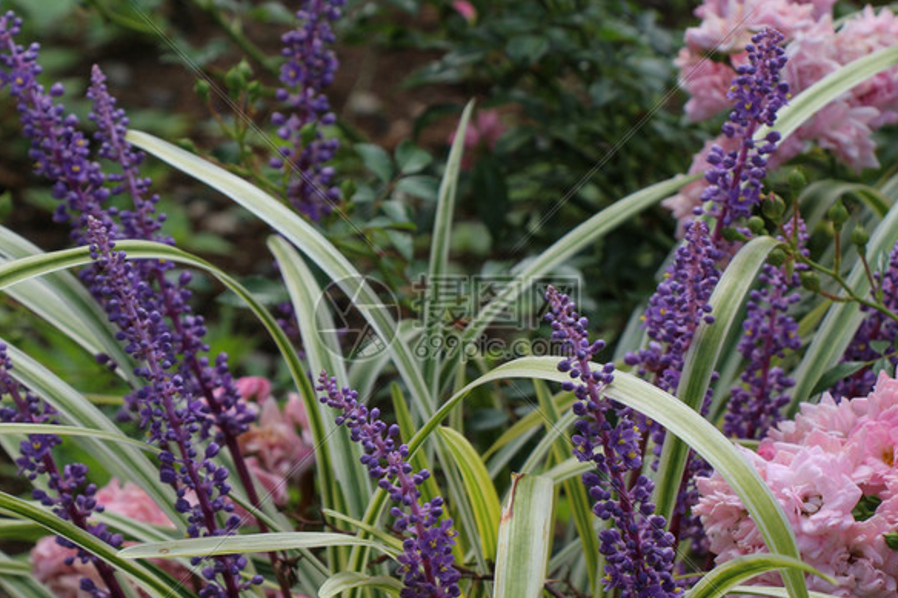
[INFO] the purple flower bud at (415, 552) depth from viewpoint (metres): 0.618
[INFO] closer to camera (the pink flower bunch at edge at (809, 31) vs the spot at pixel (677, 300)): spot at pixel (677, 300)
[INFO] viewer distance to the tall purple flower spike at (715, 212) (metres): 0.705
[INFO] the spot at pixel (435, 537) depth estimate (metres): 0.619
